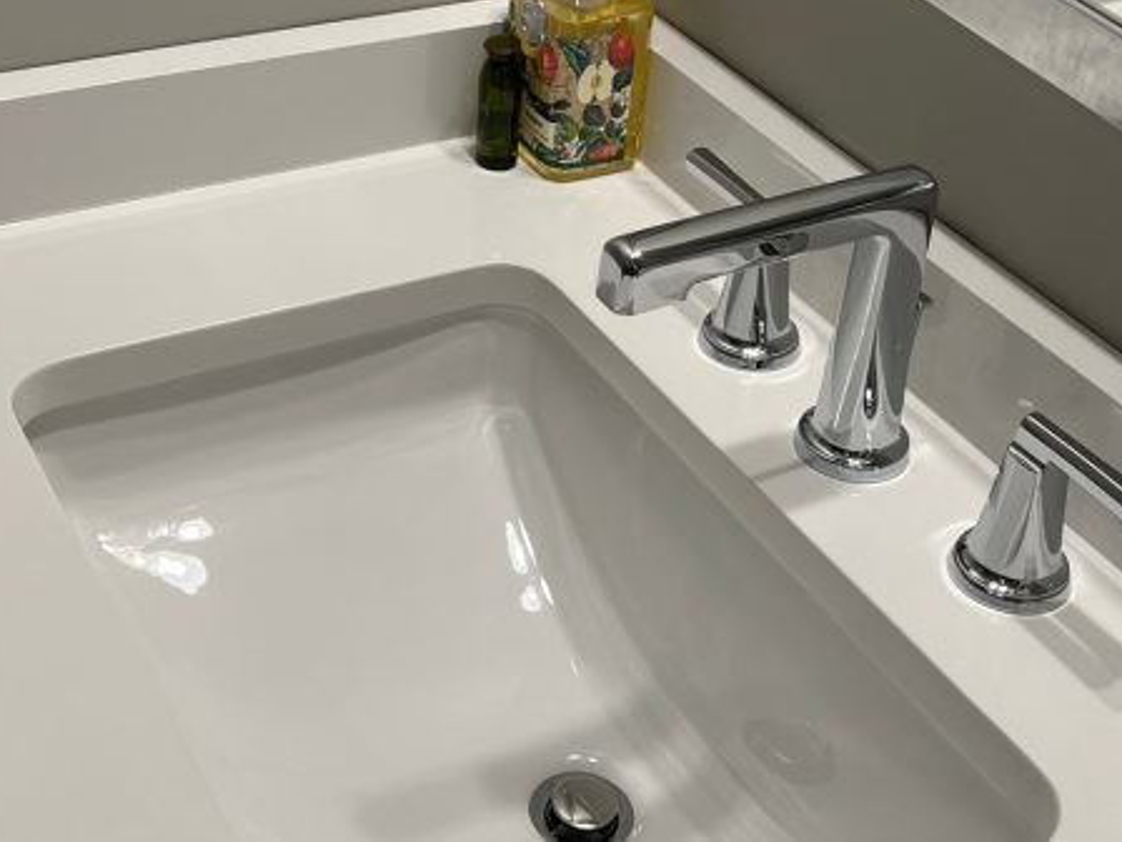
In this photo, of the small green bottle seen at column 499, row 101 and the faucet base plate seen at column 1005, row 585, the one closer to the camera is the faucet base plate.
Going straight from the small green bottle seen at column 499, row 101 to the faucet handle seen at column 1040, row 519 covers 0.4 meters.
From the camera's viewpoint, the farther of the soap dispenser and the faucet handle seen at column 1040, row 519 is the soap dispenser.
